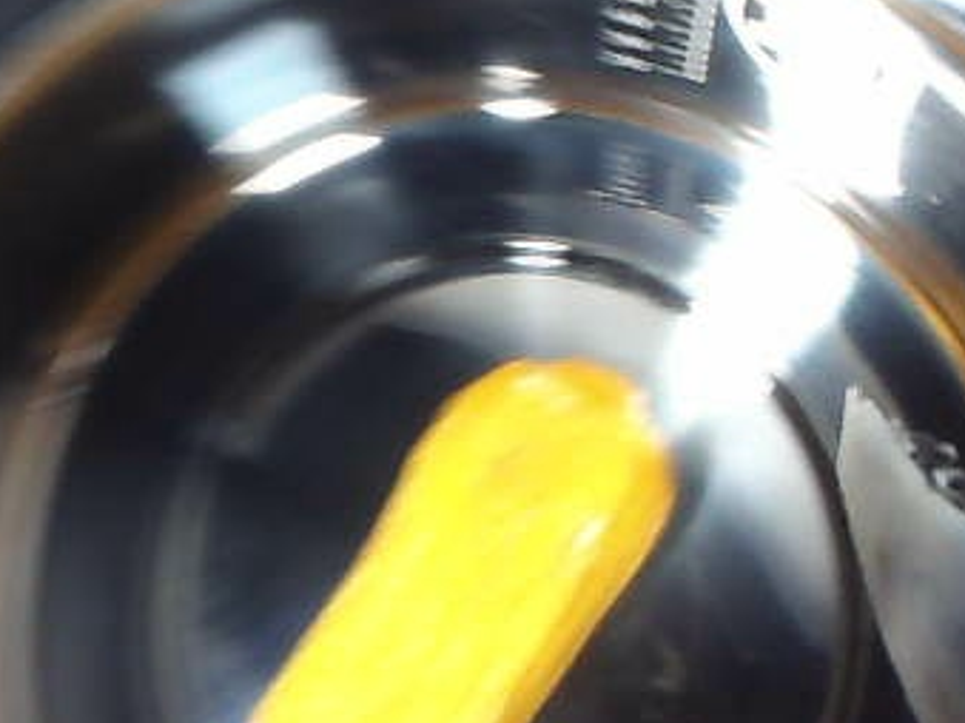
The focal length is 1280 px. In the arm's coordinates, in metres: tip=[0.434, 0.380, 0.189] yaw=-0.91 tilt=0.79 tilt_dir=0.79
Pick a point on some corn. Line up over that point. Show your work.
Corn: at (434, 627)
Going straight down, the gripper lands at: (466, 560)
Error right in the picture ≈ -0.005 m
Error up in the picture ≈ -0.010 m
Picture right, in the arm's axes = (cos(yaw), sin(yaw)) = (cos(-0.91), sin(-0.91)) = (0.614, -0.790)
Picture up, in the arm's axes = (-sin(yaw), cos(yaw)) = (0.790, 0.614)
Move = error right · picture right + error up · picture up = -0.005 · (0.614, -0.790) + (-0.010) · (0.790, 0.614) = (-0.011, -0.002) m
Goal = tip + move = (0.434, 0.380) + (-0.011, -0.002) = (0.423, 0.378) m
Length of the move = √((-0.011)² + (-0.002)²) = 0.011 m
Lined up before moving (within 0.02 m)? 0.011 < 0.02, so yes
